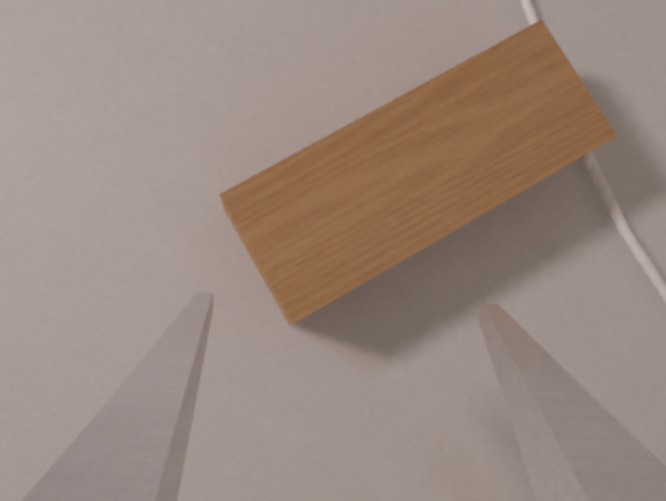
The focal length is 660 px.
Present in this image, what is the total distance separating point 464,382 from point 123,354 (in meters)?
0.128

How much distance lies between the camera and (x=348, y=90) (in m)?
0.261

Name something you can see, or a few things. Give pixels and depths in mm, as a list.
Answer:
- block [413, 171]: 228 mm

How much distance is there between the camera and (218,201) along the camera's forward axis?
0.821ft

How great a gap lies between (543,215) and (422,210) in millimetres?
65

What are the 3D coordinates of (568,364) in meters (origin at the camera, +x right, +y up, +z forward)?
(0.090, -0.043, 0.258)

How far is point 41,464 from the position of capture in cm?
23.2

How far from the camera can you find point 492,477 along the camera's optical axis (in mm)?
250

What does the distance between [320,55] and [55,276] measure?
0.134 metres

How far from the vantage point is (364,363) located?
0.249 metres

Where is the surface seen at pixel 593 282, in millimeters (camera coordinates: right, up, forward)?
(101, -12, 263)

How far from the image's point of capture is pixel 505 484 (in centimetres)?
25.0

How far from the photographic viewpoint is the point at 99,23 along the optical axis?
253 mm

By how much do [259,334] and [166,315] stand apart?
3.6 cm

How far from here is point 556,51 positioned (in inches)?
9.40
